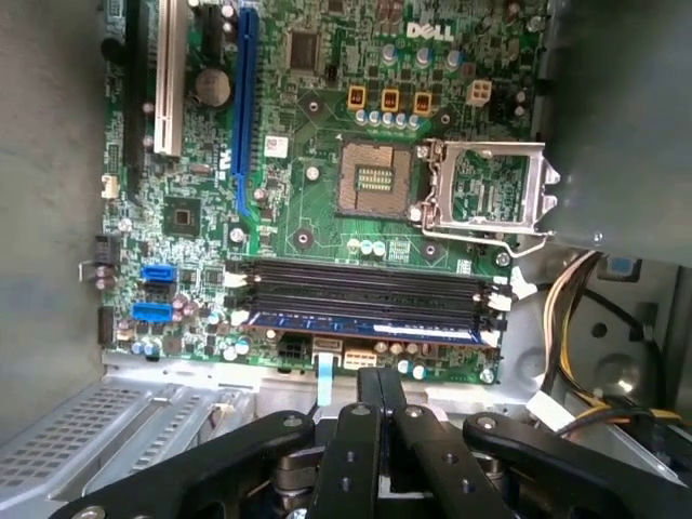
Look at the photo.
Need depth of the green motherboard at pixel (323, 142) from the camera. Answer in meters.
0.245

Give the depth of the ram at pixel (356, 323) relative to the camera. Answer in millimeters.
244

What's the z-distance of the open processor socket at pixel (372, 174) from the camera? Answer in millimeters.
246

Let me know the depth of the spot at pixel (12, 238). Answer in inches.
7.5

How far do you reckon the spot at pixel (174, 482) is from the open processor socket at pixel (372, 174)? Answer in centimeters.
19.4

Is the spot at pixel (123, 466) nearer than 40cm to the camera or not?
Yes.

